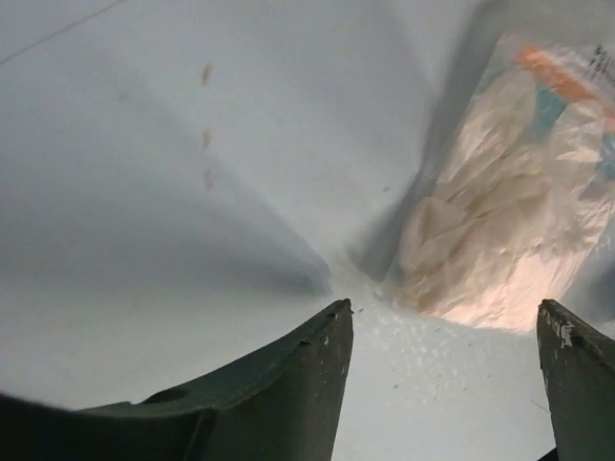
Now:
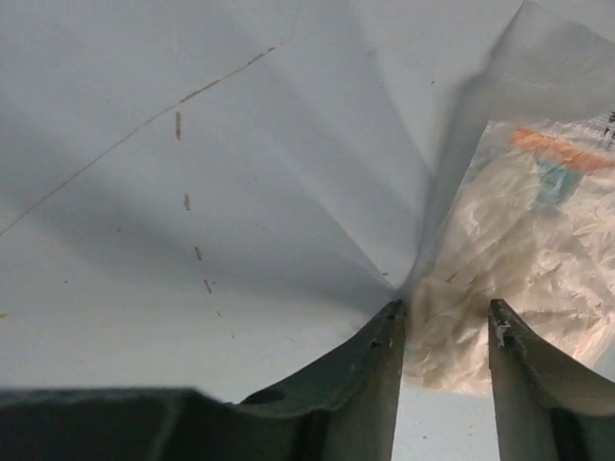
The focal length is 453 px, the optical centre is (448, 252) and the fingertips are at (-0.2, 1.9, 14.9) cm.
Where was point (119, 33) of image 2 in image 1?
out of view
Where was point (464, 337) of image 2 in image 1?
[460, 263]
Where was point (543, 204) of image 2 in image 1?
[537, 124]
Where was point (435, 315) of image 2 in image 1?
[433, 237]
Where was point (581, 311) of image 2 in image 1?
[557, 241]
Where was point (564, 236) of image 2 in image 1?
[548, 160]
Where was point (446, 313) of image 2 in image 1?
[444, 236]
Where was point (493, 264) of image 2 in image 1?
[491, 185]
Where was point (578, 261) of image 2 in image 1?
[556, 188]
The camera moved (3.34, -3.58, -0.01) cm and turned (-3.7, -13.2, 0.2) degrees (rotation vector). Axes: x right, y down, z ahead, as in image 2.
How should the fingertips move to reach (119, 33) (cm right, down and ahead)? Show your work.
In image 1: out of view, so can't triangulate
Depth by eye ≈ 8.9 cm
Right of the camera = (x - centre x) * depth / focal length = (119 - 448) * 8.9 / 453 = -6.5 cm
Down from the camera = (y - centre y) * depth / focal length = (33 - 252) * 8.9 / 453 = -4.3 cm
Offset = (right, down, depth) - fingertips = (-6.5, -4.3, 8.9) - (-0.2, 1.9, 14.9) = (-6.3, -6.2, -6.0) cm
Is that point where the fingertips would close? no
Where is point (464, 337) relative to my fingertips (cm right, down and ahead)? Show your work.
In image 1: (460, 263)
Lens distortion: small
Corrected for the turn = (460, 263) rotated by (3.7, 13.2, -0.2) degrees = (567, 233)
Shift in y = 233 - 337 = -104 px
Pixels from centre = 233 - 252 = -19 px
Depth = (focal length * move down - pixels from centre * move ahead) / shift = (453 * (-3.58) - (-19) * (-0.01)) / (-104) = (-1621.74 - 0.19) / (-104) = -1621.93 / (-104) = 15.6 cm
Right of the camera = (x - centre x) * depth / focal length = (464 - 448) * 15.6 / 453 = 0.6 cm
Down from the camera = (y - centre y) * depth / focal length = (337 - 252) * 15.6 / 453 = 2.9 cm
Offset = (right, down, depth) - fingertips = (0.6, 2.9, 15.6) - (-0.2, 1.9, 14.9) = (0.8, 1.0, 0.7) cm
Is that point where the fingertips would close? maybe
